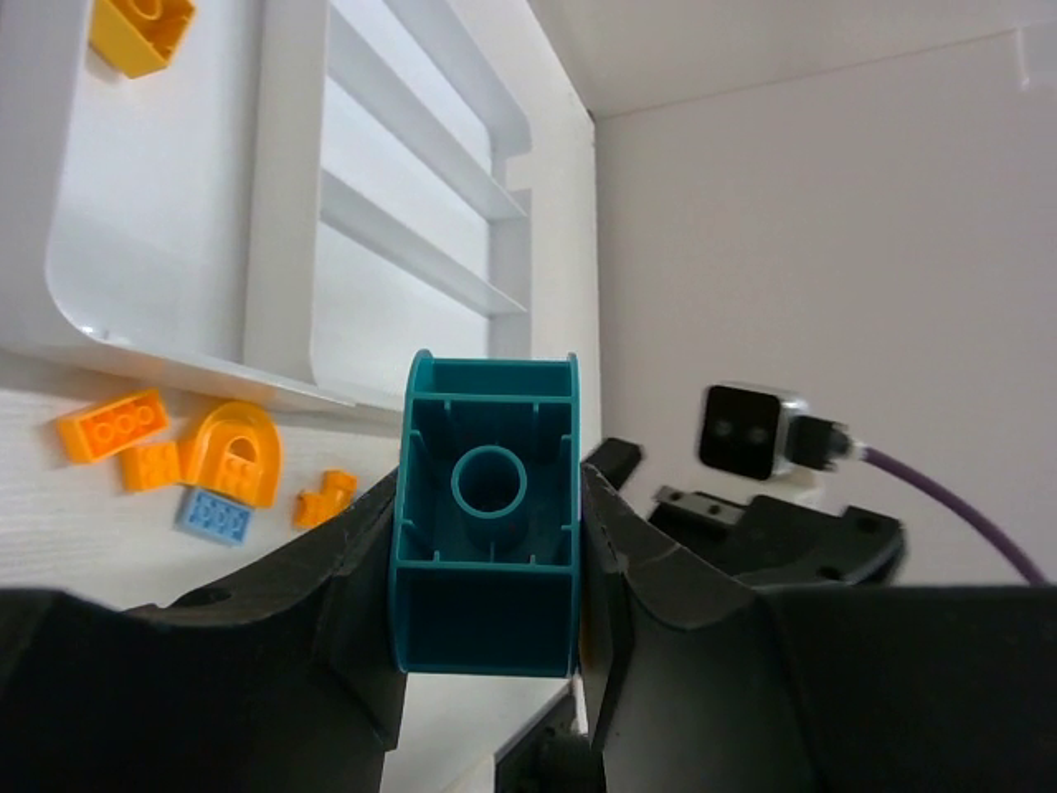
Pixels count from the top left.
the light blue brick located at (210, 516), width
approx. 1.7 cm
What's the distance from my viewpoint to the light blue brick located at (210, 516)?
approx. 25.6 cm
